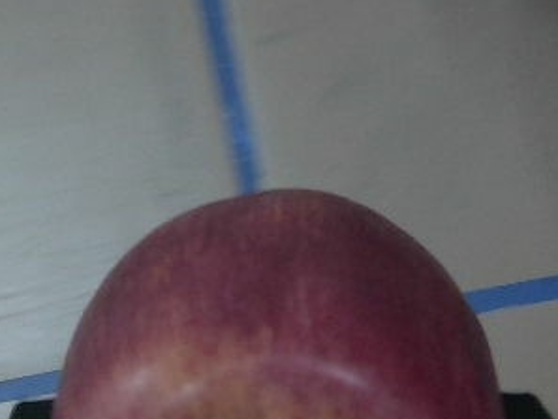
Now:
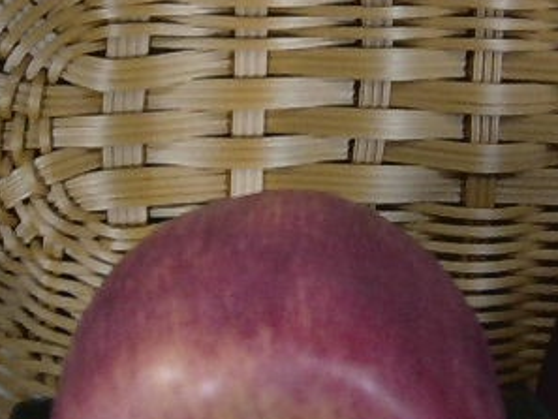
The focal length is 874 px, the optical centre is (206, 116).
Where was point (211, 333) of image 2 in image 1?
moved
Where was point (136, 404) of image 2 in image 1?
moved
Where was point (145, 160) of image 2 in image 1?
out of view
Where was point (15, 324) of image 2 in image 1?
out of view
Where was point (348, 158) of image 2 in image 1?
out of view
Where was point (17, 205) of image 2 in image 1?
out of view
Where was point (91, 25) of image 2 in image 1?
out of view
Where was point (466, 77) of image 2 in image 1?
out of view
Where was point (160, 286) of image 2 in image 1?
moved
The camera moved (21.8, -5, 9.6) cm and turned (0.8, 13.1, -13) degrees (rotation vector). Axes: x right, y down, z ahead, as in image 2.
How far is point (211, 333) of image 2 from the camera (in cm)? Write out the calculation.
Match in image 1: it moved, so can't triangulate
Depth ~ 11.7 cm
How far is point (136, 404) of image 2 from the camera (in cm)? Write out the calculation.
Match in image 1: it moved, so can't triangulate
Depth ~ 11.7 cm
